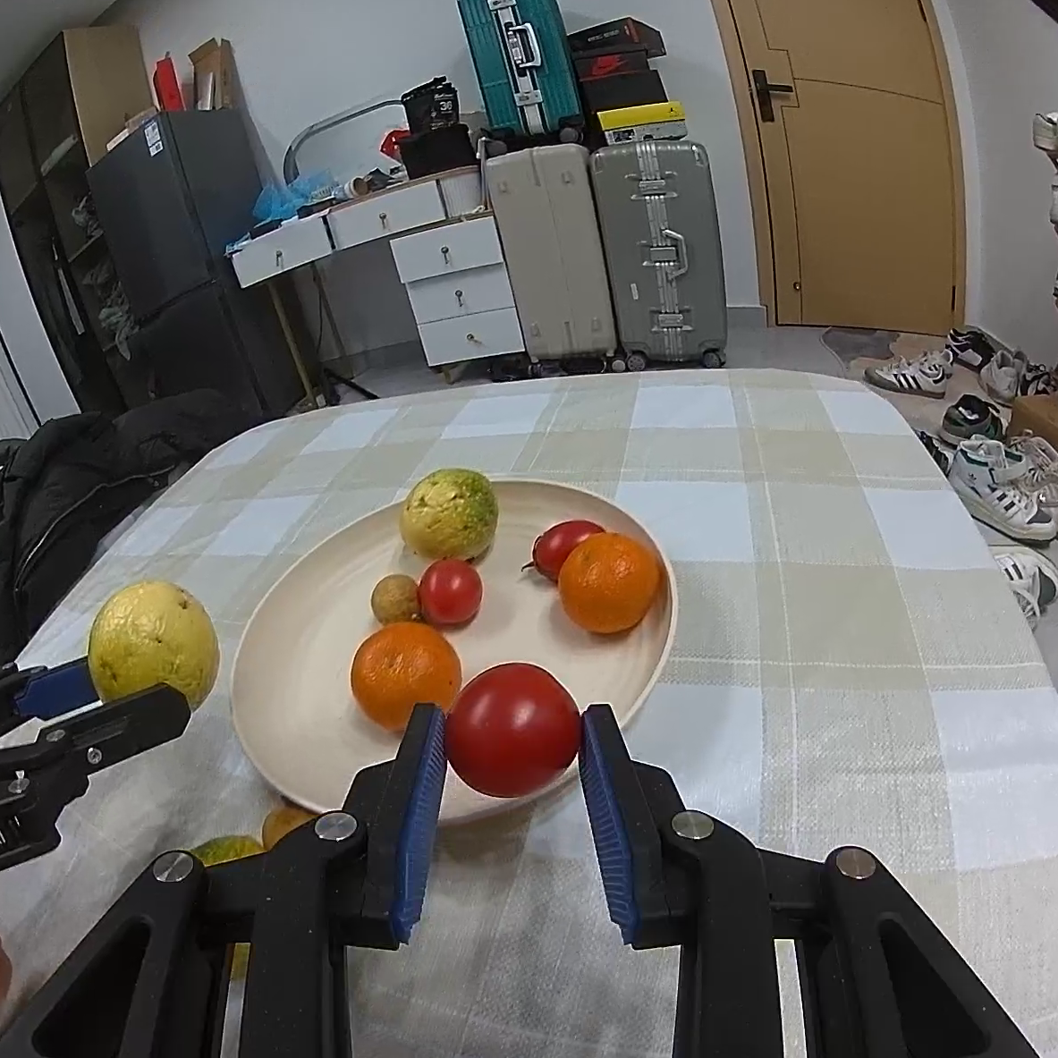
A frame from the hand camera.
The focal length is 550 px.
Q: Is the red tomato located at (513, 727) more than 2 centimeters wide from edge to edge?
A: yes
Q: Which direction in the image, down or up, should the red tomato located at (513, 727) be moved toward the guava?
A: up
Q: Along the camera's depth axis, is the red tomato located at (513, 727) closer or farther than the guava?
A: closer
